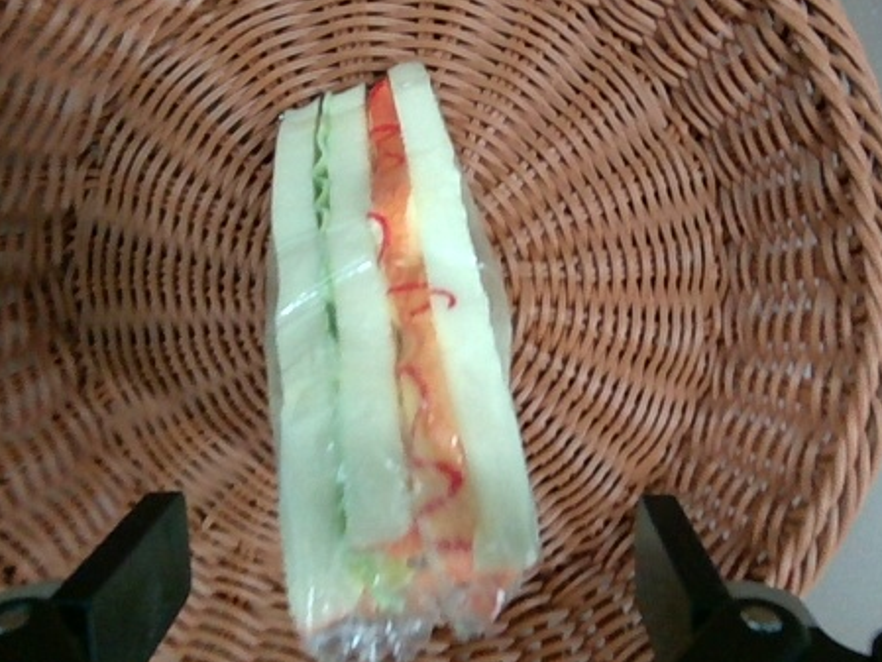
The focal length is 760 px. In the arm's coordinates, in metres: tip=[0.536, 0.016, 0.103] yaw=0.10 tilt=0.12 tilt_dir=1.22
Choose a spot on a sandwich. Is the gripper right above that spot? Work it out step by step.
Sandwich: pixel (393, 370)
Spot straight below the gripper: (418, 505)
Offset right in the picture ≈ -0.004 m
Offset up in the picture ≈ 0.029 m
Picture right, in the arm's axes = (cos(yaw), sin(yaw)) = (cos(0.10), sin(0.10)) = (0.995, 0.100)
Picture up, in the arm's axes = (-sin(yaw), cos(yaw)) = (-0.100, 0.995)
Move = offset right * picture right + offset up * picture up = -0.004 * (0.995, 0.100) + 0.029 * (-0.100, 0.995) = (-0.007, 0.028) m
Goal = tip + move = (0.536, 0.016) + (-0.007, 0.028) = (0.529, 0.044) m
Length of the move = sqrt((-0.007)^2 + 0.028^2) = 0.029 m
Lined up (within 0.02 m)? 0.029 >= 0.02, so no
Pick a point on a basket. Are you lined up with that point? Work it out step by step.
Basket: pixel (725, 173)
Spot straight below the gripper: (418, 505)
Offset right in the picture ≈ 0.101 m
Offset up in the picture ≈ 0.074 m
Picture right, in the arm's axes = (cos(yaw), sin(yaw)) = (cos(0.10), sin(0.10)) = (0.995, 0.100)
Picture up, in the arm's axes = (-sin(yaw), cos(yaw)) = (-0.100, 0.995)
Move = offset right * picture right + offset up * picture up = 0.101 * (0.995, 0.100) + 0.074 * (-0.100, 0.995) = (0.093, 0.084) m
Goal = tip + move = (0.536, 0.016) + (0.093, 0.084) = (0.629, 0.100) m
Length of the move = sqrt(0.093^2 + 0.084^2) = 0.125 m
Lined up (within 0.02 m)? 0.125 >= 0.02, so no
